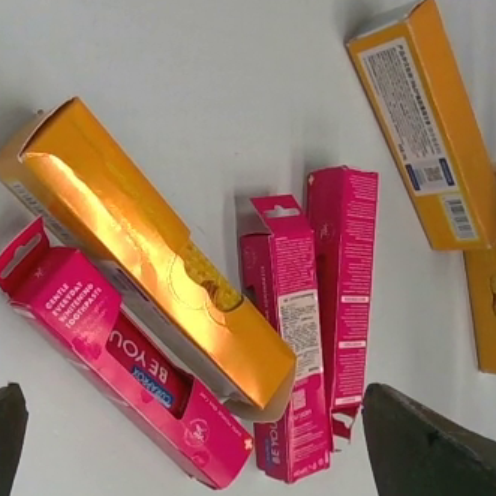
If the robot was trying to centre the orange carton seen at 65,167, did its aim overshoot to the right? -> Yes
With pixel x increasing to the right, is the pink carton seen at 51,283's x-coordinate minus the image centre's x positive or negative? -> Negative
